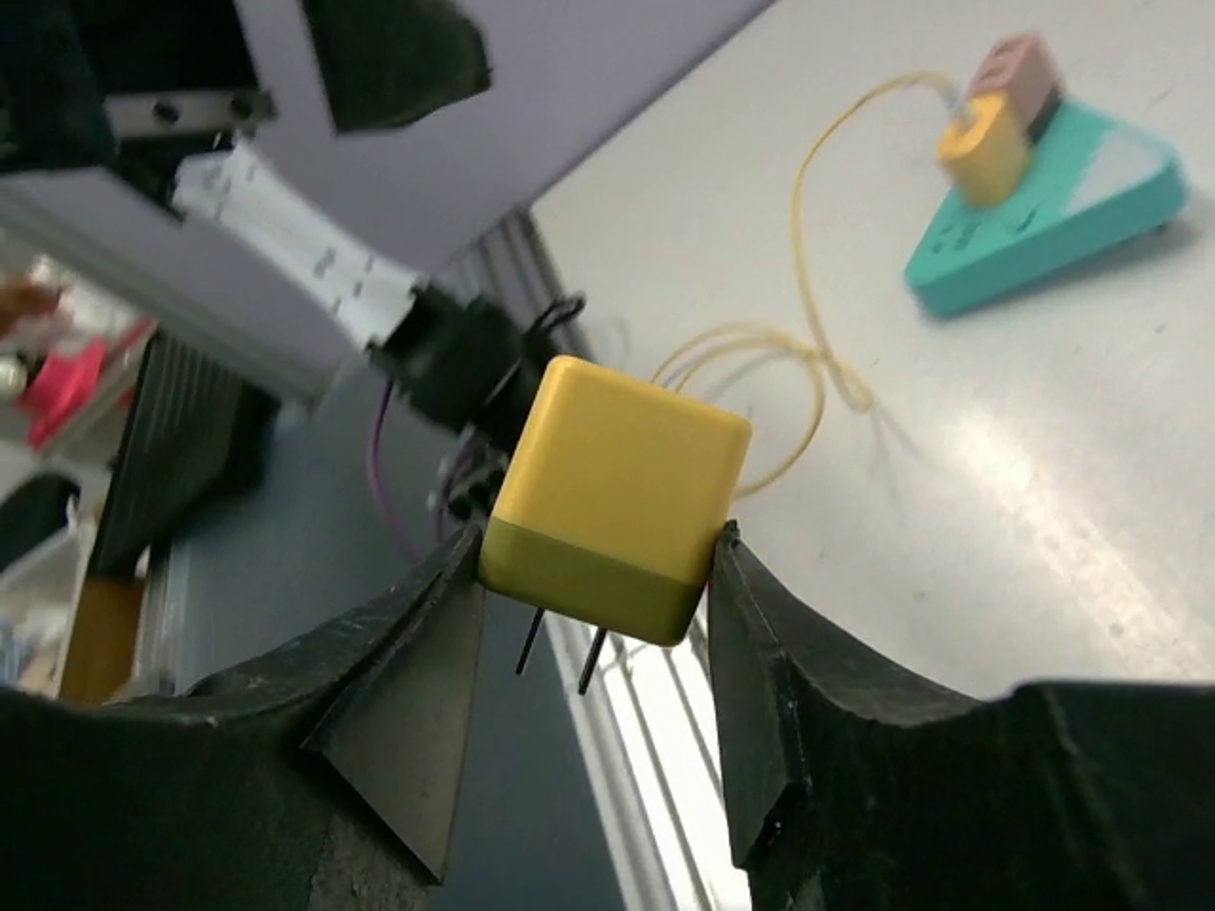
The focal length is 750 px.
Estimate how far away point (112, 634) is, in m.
0.904
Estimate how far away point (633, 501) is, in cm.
13.1
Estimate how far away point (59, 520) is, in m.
1.350
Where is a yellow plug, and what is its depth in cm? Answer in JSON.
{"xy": [980, 152], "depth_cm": 39.5}
